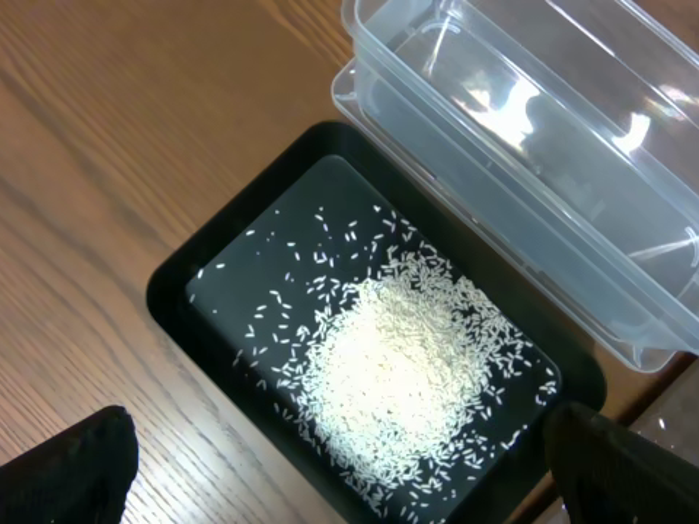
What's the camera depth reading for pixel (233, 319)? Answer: roughly 33.7 cm
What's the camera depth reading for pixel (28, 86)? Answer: roughly 35.9 cm
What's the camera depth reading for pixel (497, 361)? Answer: roughly 34.5 cm
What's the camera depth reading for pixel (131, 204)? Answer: roughly 34.7 cm
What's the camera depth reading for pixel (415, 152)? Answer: roughly 34.8 cm
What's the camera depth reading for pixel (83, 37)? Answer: roughly 36.8 cm
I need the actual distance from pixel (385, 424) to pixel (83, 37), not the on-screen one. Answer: roughly 37.8 cm
